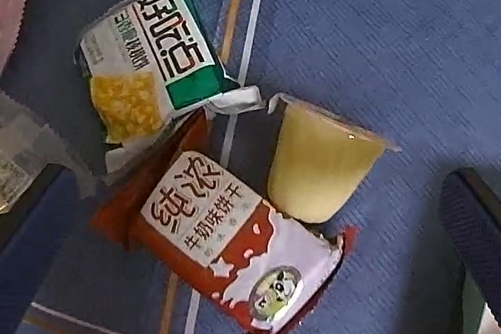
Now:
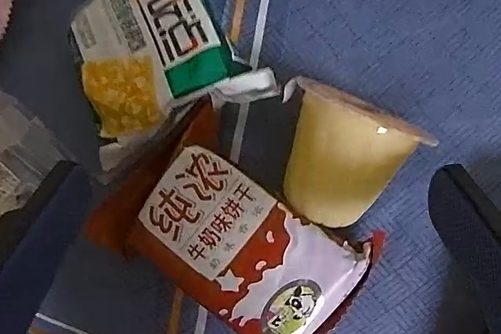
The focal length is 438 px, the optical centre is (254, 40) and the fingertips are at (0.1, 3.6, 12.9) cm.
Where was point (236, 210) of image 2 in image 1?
[226, 206]
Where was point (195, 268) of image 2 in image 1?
[191, 256]
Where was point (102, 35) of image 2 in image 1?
[109, 53]
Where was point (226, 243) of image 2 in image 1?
[218, 234]
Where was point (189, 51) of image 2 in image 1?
[187, 69]
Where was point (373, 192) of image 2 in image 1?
[345, 193]
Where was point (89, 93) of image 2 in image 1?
[97, 104]
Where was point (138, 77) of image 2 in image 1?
[142, 90]
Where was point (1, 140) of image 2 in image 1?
[14, 144]
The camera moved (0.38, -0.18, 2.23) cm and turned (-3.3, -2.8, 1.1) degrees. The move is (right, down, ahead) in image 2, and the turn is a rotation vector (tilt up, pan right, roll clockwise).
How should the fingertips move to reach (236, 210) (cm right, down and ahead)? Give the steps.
In image 1: (226, 206)
Lens distortion: small
With the camera's turn undone = (226, 206) rotated by (3.3, 2.8, -1.1) degrees = (251, 178)
Parallax in y = 178 - 210 = -32 px
Pixels from centre = 178 - 40 = 138 px
Depth = (focal length × move down - pixels from centre × move ahead) / parallax = (438 × (-0.18) - 138 × 2.23) / (-32) = (-78.84 - 307.74) / (-32) = -386.58 / (-32) = 12.1 cm
Right of the camera ≈ -0.6 cm
Down from the camera ≈ 5.0 cm
Offset = (right, down, depth) - fingertips = (-0.6, 5.0, 12.1) - (0.1, 3.6, 12.9) = (-0.7, 1.4, -0.8) cm
Is that point where the fingertips would close? maybe
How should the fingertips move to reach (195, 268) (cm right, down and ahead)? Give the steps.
In image 1: (191, 256)
Lens distortion: large, but it mostly cancels out here
With the camera's turn undone = (191, 256) rotated by (3.3, 2.8, -1.1) degrees = (218, 225)
Parallax in y = 225 - 268 = -43 px
Pixels from centre = 225 - 40 = 185 px
Depth = (focal length × move down - pixels from centre × move ahead) / parallax = (438 × (-0.18) - 185 × 2.23) / (-43) = (-78.84 - 412.55) / (-43) = -491.39 / (-43) = 11.4 cm
Right of the camera ≈ -1.7 cm
Down from the camera ≈ 6.6 cm
Offset = (right, down, depth) - fingertips = (-1.7, 6.6, 11.4) - (0.1, 3.6, 12.9) = (-1.8, 3.0, -1.5) cm
Is that point where the fingertips would close? no
